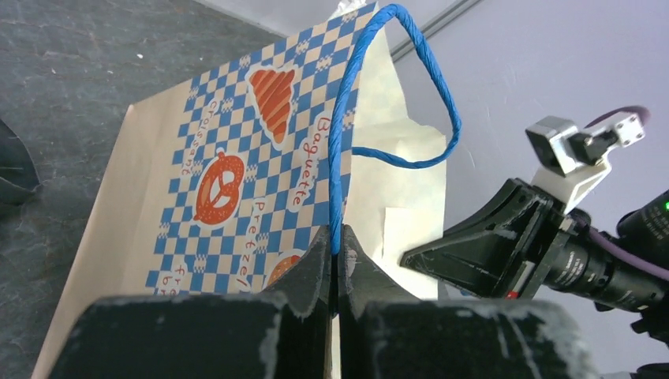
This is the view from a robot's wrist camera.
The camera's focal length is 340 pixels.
<question>So how far away from us is point (510, 154) in this picture?
A: 508 mm
B: 794 mm
C: 325 mm</question>
<answer>B</answer>
<question>Camera distance of point (576, 56)?
A: 710 mm
B: 357 mm</question>
<answer>A</answer>
<question>What is the distance between the camera and point (574, 25)?
A: 711 mm
B: 1052 mm</question>
<answer>A</answer>
<question>Find the distance between point (225, 125) and the camera.
A: 205 mm
B: 123 mm</question>
<answer>A</answer>
<question>Of point (573, 140) and point (226, 245), which sits deeper in the scene?
A: point (226, 245)
B: point (573, 140)</question>
<answer>B</answer>
<question>how far away is point (411, 275) from the camera in this shot
A: 195 mm
B: 302 mm</question>
<answer>B</answer>
